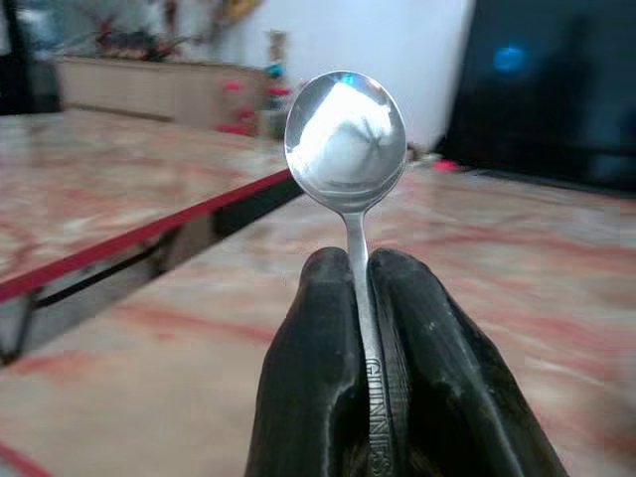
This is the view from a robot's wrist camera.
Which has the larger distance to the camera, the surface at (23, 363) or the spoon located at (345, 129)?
The surface at (23, 363), I'd say.
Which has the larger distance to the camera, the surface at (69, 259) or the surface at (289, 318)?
The surface at (69, 259), I'd say.
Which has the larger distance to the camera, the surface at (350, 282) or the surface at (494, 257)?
The surface at (494, 257), I'd say.
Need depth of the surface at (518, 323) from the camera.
330 millimeters.
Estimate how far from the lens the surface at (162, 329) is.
293 millimeters, roughly.
